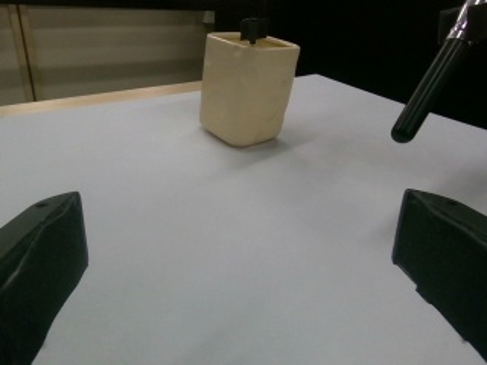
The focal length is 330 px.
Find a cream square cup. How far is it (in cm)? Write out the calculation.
Location: (248, 72)
Endpoints: (239, 146), (252, 45)
Span in pixels = √((252 - 239)² + (146 - 45)²) = 102 px
Actual span ≈ 10.5 cm
Distance = focal length · actual span / span in pixels = 330 · 10.5 / 102 = 34.0 cm
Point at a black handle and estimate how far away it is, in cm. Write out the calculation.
Location: (452, 53)
Endpoints: (398, 140), (459, 40)
Span in pixels = √((459 - 398)² + (140 - 40)²) = 117 px
Actual span ≈ 7.9 cm
Distance = focal length · actual span / span in pixels = 330 · 7.9 / 117 = 22.3 cm
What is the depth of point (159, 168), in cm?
32.1
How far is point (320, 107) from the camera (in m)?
0.527
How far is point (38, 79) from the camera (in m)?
1.371
